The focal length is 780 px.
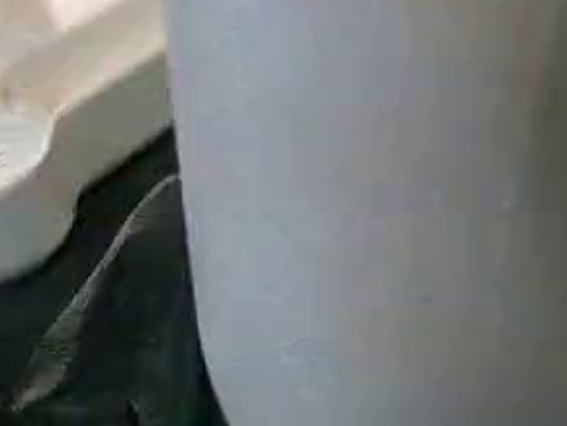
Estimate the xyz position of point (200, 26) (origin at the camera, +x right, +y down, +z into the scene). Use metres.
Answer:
(-0.006, -0.013, 0.051)

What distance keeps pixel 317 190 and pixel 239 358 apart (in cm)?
2.1

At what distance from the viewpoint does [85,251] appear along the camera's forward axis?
0.237 meters

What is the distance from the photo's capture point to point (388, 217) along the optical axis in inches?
2.05

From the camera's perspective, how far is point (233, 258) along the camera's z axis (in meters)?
0.061

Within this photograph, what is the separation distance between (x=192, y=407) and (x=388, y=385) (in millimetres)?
19

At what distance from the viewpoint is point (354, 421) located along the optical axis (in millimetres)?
64

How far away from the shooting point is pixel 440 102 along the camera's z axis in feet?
0.153

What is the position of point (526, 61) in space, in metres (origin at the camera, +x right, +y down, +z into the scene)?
(0.014, -0.009, 0.045)

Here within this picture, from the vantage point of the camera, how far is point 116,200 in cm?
25.5

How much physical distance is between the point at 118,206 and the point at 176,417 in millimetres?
192

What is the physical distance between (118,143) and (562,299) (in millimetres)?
223

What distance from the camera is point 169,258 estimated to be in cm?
7.6

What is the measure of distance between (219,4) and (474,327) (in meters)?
0.030

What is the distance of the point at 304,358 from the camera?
62mm

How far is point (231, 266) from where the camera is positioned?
0.061 m

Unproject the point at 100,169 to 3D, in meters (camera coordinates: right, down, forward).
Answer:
(-0.061, -0.015, 0.261)
